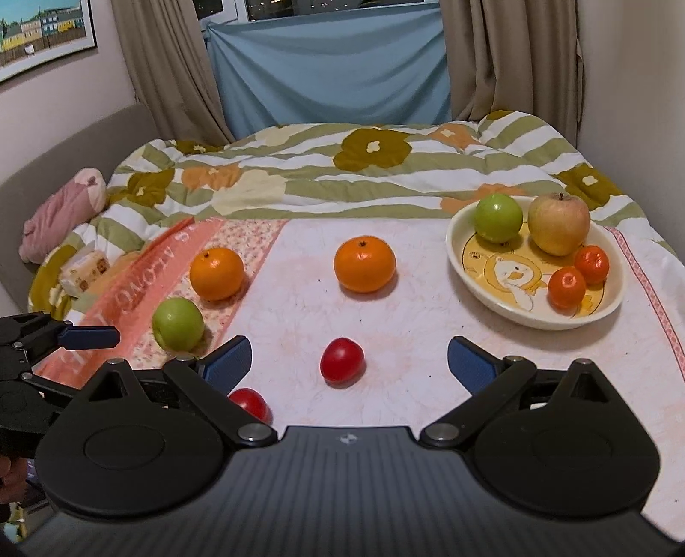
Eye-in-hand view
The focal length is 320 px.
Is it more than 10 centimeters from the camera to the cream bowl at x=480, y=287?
yes
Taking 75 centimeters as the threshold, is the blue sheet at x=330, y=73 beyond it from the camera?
yes
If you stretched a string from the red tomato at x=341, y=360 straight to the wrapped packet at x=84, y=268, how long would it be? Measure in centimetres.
80.8
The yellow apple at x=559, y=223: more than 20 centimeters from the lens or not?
yes
